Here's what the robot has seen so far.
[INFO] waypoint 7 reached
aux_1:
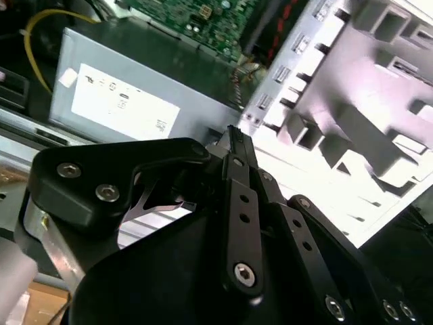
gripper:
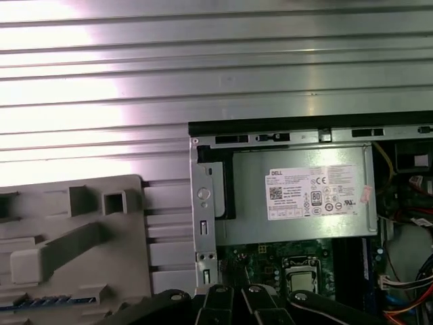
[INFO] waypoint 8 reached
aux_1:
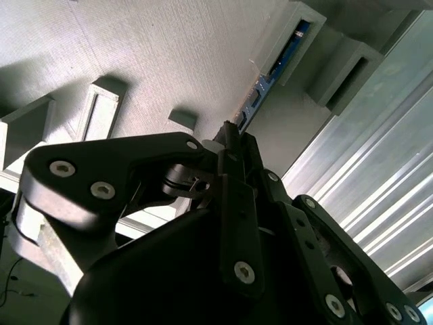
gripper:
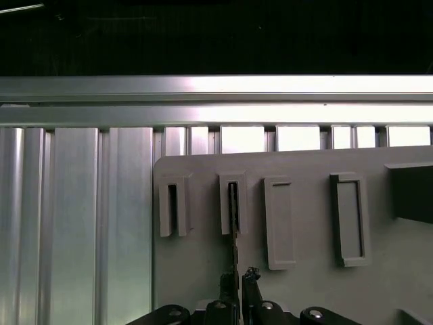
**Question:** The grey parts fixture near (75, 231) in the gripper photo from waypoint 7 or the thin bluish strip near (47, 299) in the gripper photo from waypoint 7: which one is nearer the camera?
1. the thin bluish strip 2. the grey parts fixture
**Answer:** 2. the grey parts fixture

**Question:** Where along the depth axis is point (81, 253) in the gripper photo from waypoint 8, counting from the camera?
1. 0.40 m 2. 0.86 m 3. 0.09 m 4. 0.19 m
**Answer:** 4. 0.19 m

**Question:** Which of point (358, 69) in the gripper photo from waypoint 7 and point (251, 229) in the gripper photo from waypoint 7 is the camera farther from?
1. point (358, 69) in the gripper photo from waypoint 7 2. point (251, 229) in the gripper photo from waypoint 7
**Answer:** 1. point (358, 69) in the gripper photo from waypoint 7

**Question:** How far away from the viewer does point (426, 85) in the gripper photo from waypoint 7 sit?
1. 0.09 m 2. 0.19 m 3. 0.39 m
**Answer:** 3. 0.39 m

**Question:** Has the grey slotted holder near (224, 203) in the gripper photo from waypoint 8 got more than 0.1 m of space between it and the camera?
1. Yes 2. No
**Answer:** 1. Yes

